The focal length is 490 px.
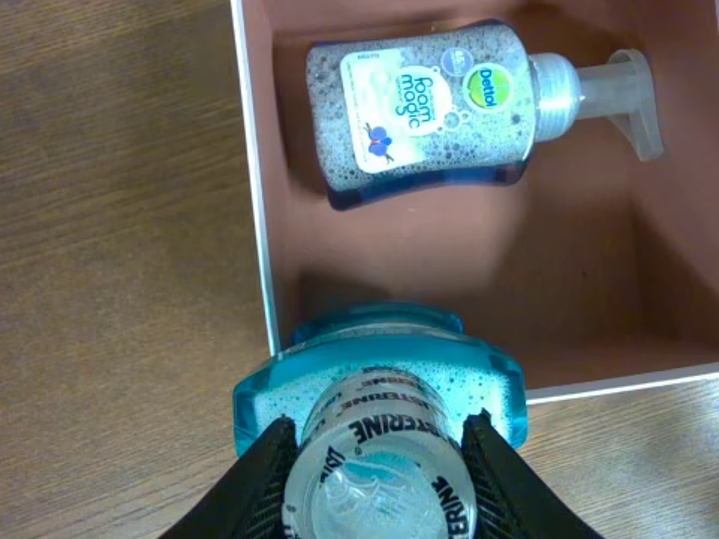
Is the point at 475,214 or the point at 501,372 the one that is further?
the point at 475,214

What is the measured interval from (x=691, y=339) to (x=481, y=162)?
133mm

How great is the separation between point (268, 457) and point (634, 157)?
26.1cm

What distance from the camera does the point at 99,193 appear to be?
27.6 centimetres

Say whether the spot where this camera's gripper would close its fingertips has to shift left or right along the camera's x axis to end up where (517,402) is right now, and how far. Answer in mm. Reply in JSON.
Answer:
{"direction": "right", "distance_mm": 35}

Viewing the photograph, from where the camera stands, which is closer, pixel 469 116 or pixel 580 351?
pixel 469 116

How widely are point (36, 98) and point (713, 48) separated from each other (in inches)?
13.21

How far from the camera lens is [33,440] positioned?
27.8cm

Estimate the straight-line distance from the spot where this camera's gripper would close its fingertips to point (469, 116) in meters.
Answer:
0.172

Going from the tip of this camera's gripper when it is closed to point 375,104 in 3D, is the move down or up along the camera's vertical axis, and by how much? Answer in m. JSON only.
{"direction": "up", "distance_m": 0.110}

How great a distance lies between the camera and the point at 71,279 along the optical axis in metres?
0.277

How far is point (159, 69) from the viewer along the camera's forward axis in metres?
0.275

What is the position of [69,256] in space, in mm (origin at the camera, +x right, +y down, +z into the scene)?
(-160, -7, 277)

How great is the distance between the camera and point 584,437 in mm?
267

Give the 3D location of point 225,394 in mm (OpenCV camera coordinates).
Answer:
(-74, 70, 274)

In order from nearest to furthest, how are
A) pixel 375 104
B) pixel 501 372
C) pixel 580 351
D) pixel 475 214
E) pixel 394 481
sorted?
pixel 394 481 < pixel 501 372 < pixel 375 104 < pixel 580 351 < pixel 475 214

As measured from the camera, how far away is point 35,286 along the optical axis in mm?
278

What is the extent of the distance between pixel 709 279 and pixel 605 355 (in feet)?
0.190

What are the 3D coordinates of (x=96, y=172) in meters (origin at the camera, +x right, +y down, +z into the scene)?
(-0.145, -0.054, 0.276)

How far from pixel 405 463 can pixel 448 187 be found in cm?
21.1

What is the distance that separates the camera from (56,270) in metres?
0.277

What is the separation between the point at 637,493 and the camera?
10.45 inches

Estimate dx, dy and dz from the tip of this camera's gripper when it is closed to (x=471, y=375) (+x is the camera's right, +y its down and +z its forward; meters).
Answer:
(0.023, -0.009, 0.020)

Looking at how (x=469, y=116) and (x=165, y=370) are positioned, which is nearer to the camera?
(x=469, y=116)

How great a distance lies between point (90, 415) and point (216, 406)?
0.070m

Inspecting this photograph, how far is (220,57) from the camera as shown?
27.4cm

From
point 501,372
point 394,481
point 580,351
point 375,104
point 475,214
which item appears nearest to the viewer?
point 394,481
